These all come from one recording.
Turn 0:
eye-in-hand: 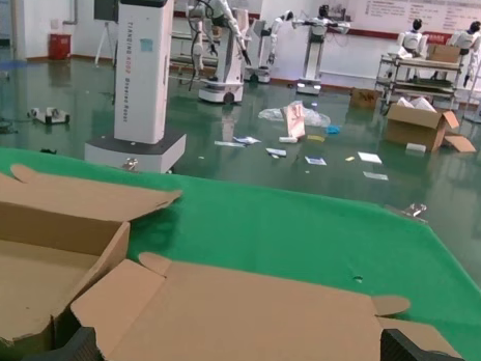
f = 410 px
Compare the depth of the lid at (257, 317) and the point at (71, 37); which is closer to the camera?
The lid at (257, 317).
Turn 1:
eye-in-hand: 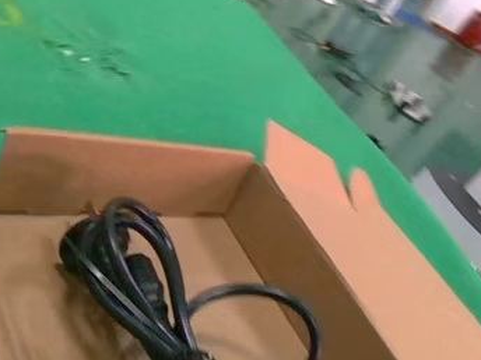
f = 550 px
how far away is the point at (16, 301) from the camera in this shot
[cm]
26 cm.
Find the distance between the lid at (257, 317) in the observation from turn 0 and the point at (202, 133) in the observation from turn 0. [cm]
373 cm.
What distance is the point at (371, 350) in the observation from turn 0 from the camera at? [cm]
38 cm.
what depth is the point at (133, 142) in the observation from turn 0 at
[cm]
261 cm.
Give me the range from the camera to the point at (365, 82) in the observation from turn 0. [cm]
690 cm.
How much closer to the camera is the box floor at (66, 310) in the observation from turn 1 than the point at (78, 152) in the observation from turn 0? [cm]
290 cm.
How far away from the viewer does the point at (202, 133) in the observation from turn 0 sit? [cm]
405 cm.
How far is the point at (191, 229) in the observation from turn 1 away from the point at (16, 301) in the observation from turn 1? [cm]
14 cm.
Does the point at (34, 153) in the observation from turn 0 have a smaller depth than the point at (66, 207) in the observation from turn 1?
No.
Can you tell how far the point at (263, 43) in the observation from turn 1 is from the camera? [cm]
76 cm.
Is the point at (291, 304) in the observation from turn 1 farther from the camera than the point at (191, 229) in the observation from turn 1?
No.
